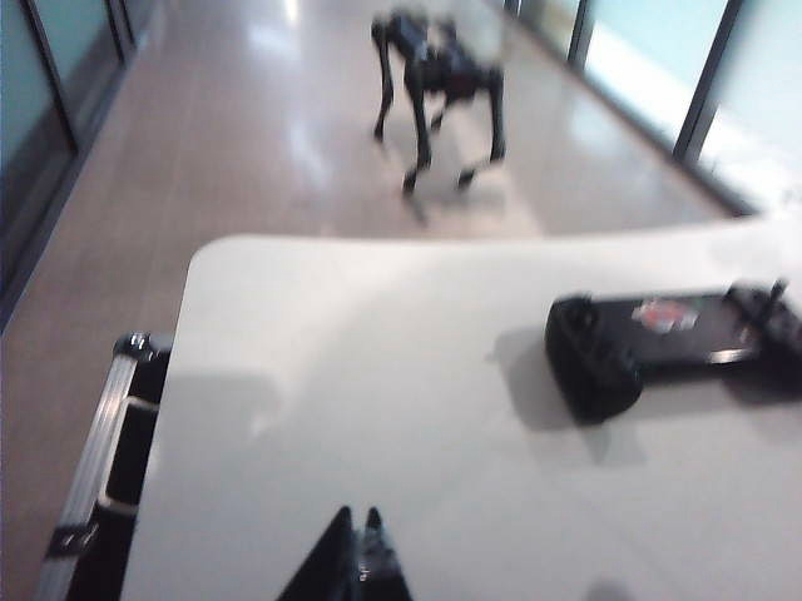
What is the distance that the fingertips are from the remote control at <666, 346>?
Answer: 41.0cm
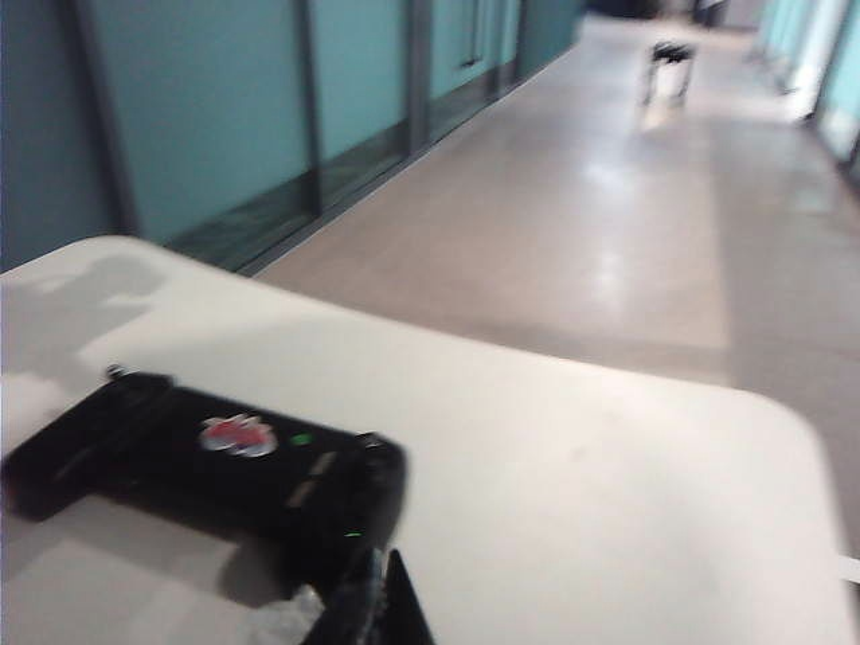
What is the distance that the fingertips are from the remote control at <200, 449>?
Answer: 30.3cm
